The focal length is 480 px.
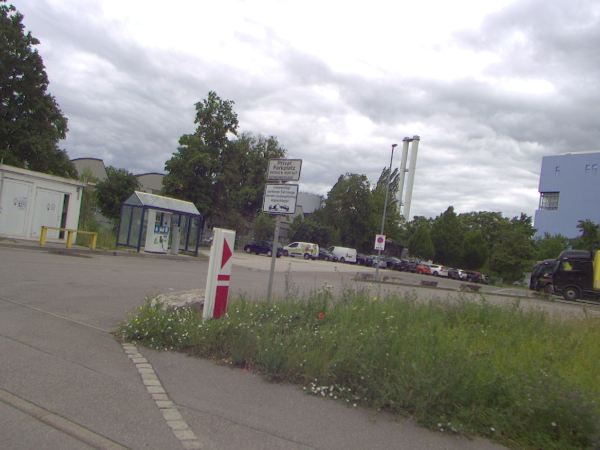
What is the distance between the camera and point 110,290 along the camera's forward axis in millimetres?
10616

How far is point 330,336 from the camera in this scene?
5488 millimetres

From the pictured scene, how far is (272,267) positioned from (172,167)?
52.0 ft

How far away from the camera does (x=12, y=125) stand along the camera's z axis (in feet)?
90.7

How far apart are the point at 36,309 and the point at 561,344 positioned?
7.96 meters

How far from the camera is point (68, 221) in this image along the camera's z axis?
932 inches

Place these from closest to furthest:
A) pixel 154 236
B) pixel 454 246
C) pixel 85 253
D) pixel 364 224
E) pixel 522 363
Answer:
pixel 522 363 < pixel 85 253 < pixel 154 236 < pixel 364 224 < pixel 454 246

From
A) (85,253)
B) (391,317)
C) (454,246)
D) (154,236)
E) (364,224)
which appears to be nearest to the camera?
(391,317)

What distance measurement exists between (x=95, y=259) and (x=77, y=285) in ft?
33.6

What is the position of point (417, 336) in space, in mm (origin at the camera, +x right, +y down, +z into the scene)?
(1322, 1224, 5436)

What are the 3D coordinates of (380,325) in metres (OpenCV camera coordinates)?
(0.90, 1.09, 5.39)

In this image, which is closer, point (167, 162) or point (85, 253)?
point (85, 253)

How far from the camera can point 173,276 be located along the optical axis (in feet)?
56.0

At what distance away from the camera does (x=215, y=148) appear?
48.1 m

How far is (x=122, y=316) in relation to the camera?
7.73 m

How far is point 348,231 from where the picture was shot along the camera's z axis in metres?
71.7

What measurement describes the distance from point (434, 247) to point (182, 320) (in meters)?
75.3

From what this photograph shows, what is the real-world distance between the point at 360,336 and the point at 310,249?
158 feet

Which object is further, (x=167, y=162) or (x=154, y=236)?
(x=167, y=162)

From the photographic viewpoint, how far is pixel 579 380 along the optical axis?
4.86m

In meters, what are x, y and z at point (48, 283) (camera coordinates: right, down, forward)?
(-5.59, 1.25, 10.40)

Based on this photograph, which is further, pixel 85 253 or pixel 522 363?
pixel 85 253

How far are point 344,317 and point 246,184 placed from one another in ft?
229
